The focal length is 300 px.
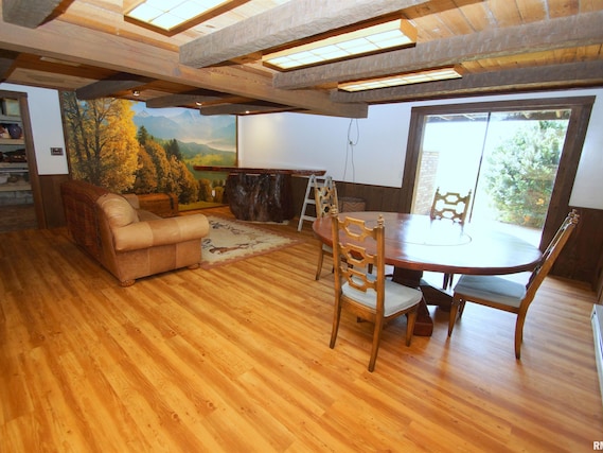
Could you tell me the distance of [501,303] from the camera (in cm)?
211

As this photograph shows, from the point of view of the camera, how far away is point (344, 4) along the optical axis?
1344mm

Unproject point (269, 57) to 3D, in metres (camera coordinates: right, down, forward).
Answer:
(-0.27, -1.38, 2.41)

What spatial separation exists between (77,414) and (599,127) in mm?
5183

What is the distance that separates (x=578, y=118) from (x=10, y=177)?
25.7 feet

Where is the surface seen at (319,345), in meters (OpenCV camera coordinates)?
(0.13, 0.86, 2.16)

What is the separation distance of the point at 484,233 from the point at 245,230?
346 centimetres

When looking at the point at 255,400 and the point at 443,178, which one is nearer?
the point at 255,400

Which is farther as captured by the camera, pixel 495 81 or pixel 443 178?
pixel 443 178

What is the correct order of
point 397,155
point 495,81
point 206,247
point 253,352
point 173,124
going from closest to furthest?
point 253,352
point 495,81
point 206,247
point 397,155
point 173,124

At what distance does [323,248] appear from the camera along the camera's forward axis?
320 centimetres

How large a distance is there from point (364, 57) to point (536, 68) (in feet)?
5.52

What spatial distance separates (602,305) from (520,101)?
2.38 meters

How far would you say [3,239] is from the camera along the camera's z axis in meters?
4.02

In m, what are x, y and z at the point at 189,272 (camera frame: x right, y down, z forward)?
(-1.27, 0.51, 3.26)

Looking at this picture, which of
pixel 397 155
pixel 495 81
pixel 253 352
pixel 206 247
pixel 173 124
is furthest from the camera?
pixel 173 124

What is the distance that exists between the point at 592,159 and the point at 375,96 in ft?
8.17

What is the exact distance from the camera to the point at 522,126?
4.09 metres

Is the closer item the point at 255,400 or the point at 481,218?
the point at 255,400

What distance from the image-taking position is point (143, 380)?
5.65 feet

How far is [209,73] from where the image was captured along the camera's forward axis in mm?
2626

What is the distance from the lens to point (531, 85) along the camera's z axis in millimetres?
3258

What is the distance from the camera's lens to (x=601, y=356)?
7.02 feet
